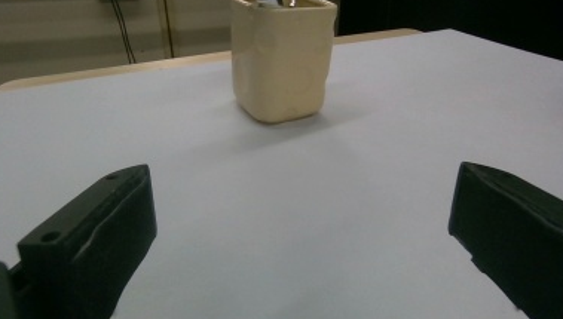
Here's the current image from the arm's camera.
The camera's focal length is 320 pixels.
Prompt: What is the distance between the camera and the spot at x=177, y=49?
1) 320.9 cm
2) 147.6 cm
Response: 2) 147.6 cm

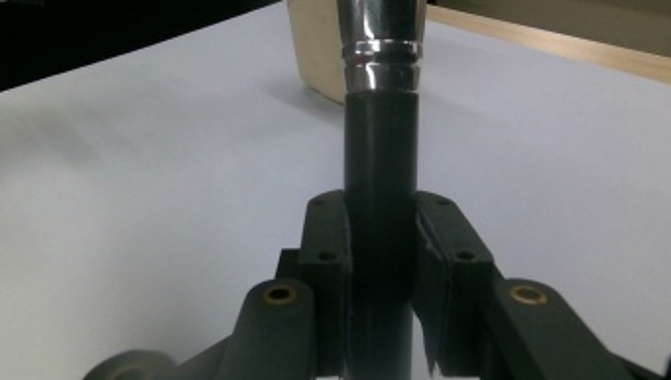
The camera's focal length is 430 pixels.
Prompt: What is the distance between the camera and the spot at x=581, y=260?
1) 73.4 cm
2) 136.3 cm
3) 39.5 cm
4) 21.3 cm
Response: 4) 21.3 cm

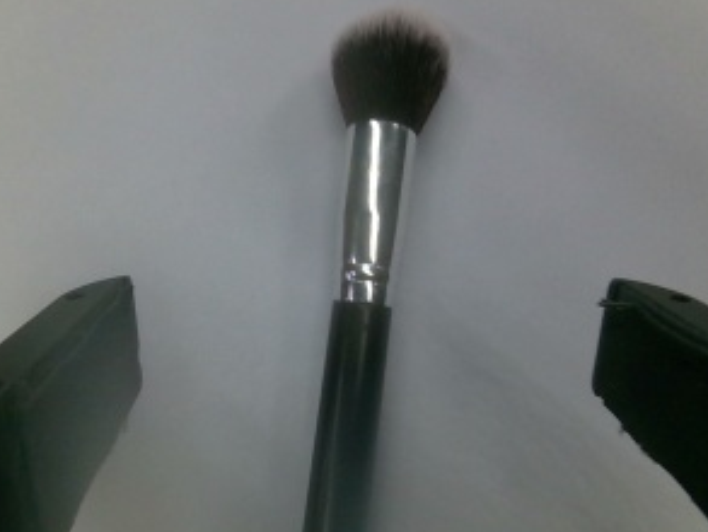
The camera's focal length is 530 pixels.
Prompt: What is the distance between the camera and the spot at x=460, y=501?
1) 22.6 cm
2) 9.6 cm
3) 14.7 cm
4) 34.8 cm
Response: 3) 14.7 cm

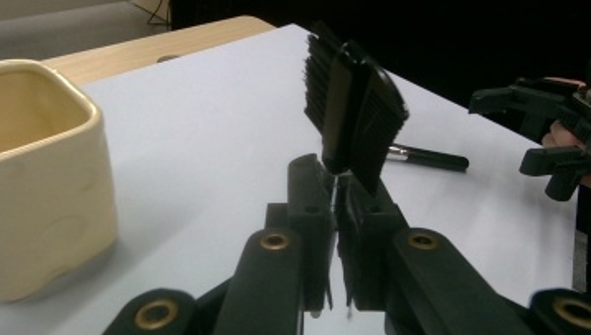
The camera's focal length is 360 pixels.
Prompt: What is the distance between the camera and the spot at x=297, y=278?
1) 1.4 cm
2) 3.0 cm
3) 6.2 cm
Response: 3) 6.2 cm

